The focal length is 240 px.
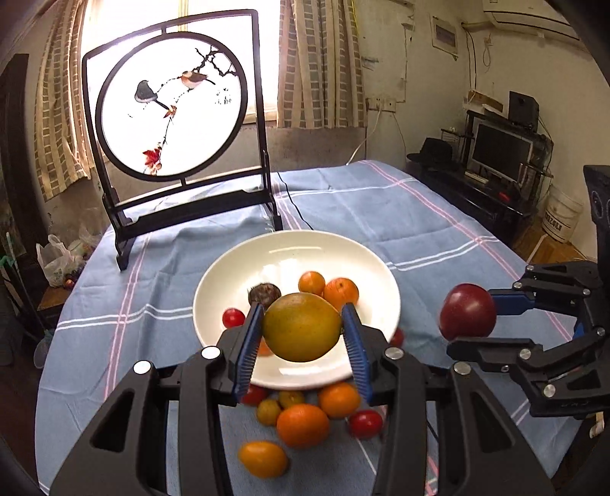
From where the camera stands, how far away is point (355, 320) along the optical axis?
0.333 ft

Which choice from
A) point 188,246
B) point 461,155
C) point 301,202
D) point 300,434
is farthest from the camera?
point 461,155

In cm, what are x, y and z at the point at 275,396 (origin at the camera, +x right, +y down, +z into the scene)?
(-2.6, 14.2, 19.7)

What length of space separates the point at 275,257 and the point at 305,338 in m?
0.268

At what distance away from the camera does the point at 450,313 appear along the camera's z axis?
111 millimetres

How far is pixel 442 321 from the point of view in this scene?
11.7 cm

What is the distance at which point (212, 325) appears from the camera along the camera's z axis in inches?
10.01

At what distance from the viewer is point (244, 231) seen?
1.500 feet

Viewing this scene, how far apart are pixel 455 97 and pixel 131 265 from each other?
1867mm

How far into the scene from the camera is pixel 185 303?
306 millimetres

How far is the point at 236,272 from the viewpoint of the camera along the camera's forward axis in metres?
0.334

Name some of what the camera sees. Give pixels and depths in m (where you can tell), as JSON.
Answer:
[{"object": "plum", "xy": [467, 316], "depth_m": 0.102}, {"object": "blue checked tablecloth", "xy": [419, 229], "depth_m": 0.440}, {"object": "framed round bird screen", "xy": [172, 103], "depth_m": 0.314}, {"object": "white plate", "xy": [290, 248], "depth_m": 0.375}, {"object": "yellow fruit", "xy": [263, 459]}]

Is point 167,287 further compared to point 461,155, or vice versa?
point 461,155

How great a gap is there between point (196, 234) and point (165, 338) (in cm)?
24.8

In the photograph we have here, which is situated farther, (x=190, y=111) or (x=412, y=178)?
(x=412, y=178)

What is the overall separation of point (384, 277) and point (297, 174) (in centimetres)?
49.1

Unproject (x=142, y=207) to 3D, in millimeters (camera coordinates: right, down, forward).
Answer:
(-463, -126, 558)

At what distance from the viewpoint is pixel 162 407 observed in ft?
0.195
